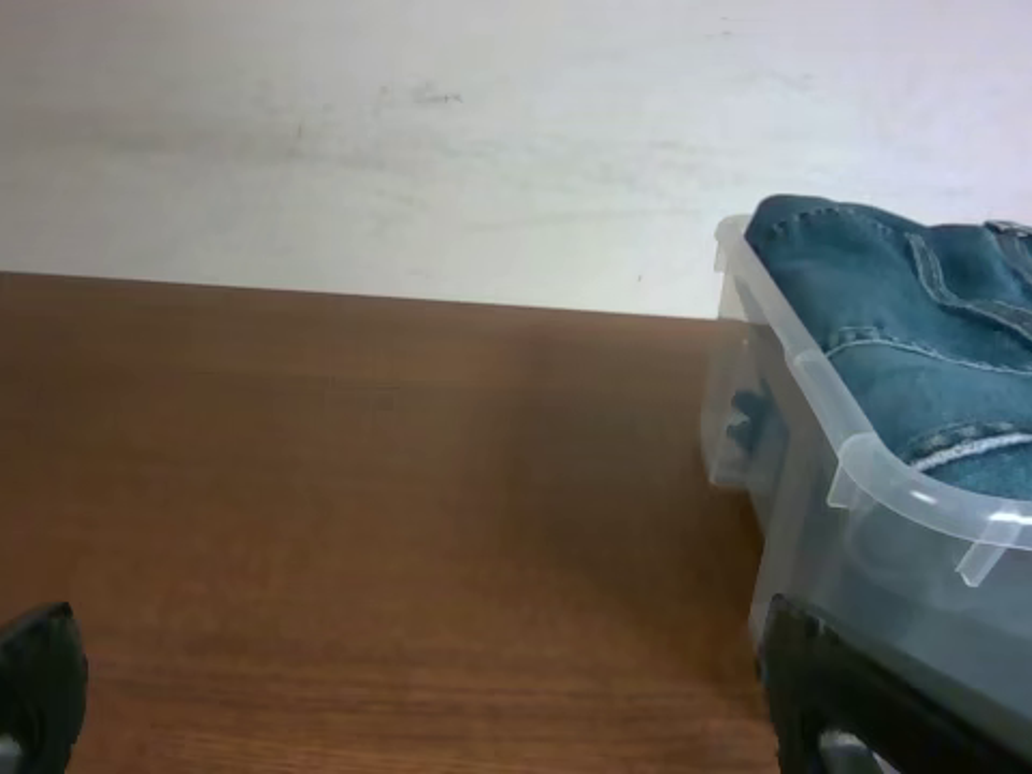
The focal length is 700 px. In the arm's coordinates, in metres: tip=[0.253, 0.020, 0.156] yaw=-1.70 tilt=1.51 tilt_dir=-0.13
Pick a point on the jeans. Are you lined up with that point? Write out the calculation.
Jeans: at (942, 323)
Where the gripper would land, going straight down: below the image
Error right in the image ~ 0.213 m
Error up in the image ~ 0.193 m
Image right, in the arm's axes = (cos(yaw), sin(yaw)) = (cos(-1.70), sin(-1.70)) = (-0.129, -0.992)
Image up, in the arm's axes = (-sin(yaw), cos(yaw)) = (0.992, -0.129)
Move = error right * image right + error up * image up = 0.213 * (-0.129, -0.992) + 0.193 * (0.992, -0.129) = (0.164, -0.236) m
Goal = tip + move = (0.253, 0.020) + (0.164, -0.236) = (0.417, -0.216) m
Length of the move = sqrt(0.164**2 + (-0.236)**2) = 0.287 m
Lined up (within 0.02 m)? 0.287 >= 0.02, so no
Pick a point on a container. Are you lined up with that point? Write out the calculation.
Container: at (876, 506)
Where the gripper would land, going straight down: below the image
Error right in the image ~ 0.133 m
Error up in the image ~ 0.092 m
Image right, in the arm's axes = (cos(yaw), sin(yaw)) = (cos(-1.70), sin(-1.70)) = (-0.129, -0.992)
Image up, in the arm's axes = (-sin(yaw), cos(yaw)) = (0.992, -0.129)
Move = error right * image right + error up * image up = 0.133 * (-0.129, -0.992) + 0.092 * (0.992, -0.129) = (0.074, -0.144) m
Goal = tip + move = (0.253, 0.020) + (0.074, -0.144) = (0.327, -0.124) m
Length of the move = sqrt(0.074**2 + (-0.144)**2) = 0.162 m
Lined up (within 0.02 m)? 0.162 >= 0.02, so no
